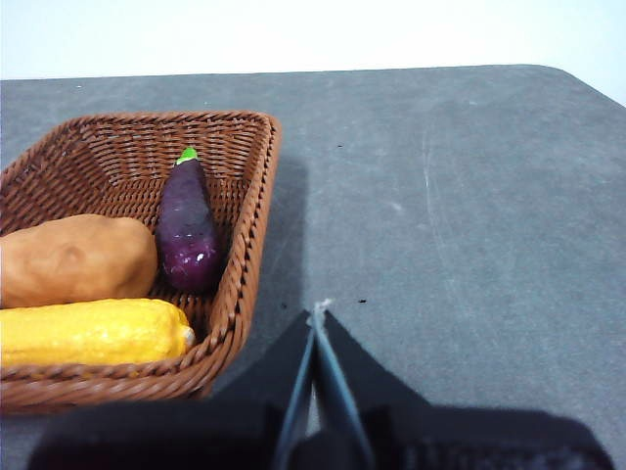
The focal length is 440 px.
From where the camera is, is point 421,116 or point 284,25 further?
point 284,25

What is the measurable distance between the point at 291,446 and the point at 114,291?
18.3 centimetres

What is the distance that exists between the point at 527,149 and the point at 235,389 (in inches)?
18.38

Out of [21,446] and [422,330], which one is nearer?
[21,446]

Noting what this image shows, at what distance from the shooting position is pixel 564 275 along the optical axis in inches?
12.21

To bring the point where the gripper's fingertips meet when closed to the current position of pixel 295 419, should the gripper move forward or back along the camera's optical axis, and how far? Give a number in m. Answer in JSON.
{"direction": "back", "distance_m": 0.044}

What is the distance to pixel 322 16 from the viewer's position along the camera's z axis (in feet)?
2.17

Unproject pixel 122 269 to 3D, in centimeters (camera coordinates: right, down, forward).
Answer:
(-10.5, 1.9, 23.5)

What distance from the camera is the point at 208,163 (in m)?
0.40

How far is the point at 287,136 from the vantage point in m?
0.51

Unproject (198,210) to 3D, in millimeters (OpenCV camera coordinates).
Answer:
(-82, -16, 294)

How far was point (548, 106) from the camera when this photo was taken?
56.5cm

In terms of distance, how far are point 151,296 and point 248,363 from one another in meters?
0.08

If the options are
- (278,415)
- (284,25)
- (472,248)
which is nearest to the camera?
(278,415)

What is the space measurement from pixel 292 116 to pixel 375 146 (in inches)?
5.13

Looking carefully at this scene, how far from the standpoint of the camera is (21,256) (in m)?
0.23

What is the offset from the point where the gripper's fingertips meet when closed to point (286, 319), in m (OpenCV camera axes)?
(-0.022, 0.029, 0.149)

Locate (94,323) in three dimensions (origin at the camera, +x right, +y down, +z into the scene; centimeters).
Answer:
(-10.8, 4.3, 21.1)

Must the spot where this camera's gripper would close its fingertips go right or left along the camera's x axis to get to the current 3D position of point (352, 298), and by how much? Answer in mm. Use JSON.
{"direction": "right", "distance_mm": 22}

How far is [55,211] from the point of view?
0.34 meters

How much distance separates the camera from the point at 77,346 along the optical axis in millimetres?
205

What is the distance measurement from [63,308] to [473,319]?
23.3 cm

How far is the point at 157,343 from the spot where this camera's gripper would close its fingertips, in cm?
11.0

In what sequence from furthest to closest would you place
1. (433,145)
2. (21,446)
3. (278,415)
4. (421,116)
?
(421,116), (433,145), (21,446), (278,415)

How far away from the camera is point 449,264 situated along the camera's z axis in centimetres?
32.2

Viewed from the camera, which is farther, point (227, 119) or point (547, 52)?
point (547, 52)

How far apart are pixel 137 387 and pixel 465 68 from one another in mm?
701
